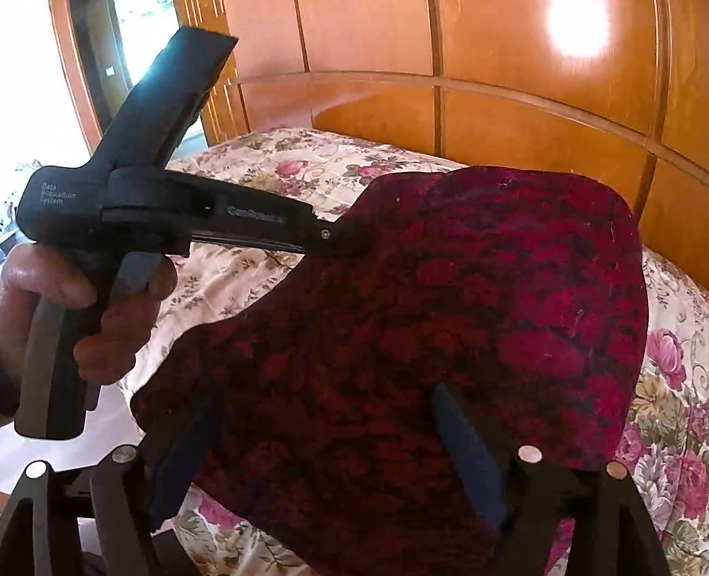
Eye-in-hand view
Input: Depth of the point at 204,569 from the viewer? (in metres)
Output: 0.141 metres
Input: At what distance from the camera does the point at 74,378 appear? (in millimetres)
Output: 108 millimetres
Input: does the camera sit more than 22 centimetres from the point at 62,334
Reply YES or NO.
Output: NO
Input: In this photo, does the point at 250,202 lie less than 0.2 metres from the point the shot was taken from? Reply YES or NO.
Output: YES
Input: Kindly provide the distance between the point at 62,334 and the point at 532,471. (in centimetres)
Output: 17.9 centimetres
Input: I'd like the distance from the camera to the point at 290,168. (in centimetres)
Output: 55.2 centimetres
